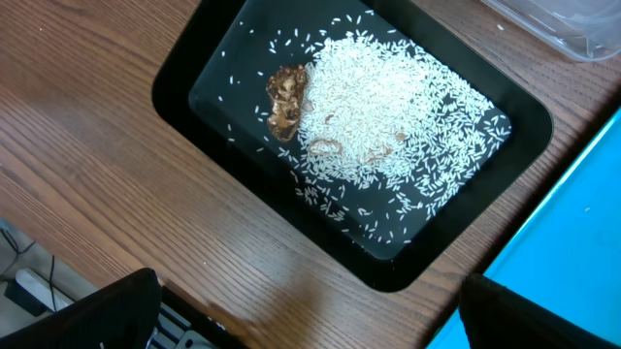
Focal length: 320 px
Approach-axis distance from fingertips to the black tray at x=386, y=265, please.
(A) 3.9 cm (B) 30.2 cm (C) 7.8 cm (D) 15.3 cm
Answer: (D)
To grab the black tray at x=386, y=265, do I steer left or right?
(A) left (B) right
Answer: (B)
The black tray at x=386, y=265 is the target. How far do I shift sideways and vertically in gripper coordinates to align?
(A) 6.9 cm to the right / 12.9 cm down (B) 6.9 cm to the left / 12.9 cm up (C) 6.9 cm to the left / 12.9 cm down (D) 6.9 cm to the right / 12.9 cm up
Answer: (A)
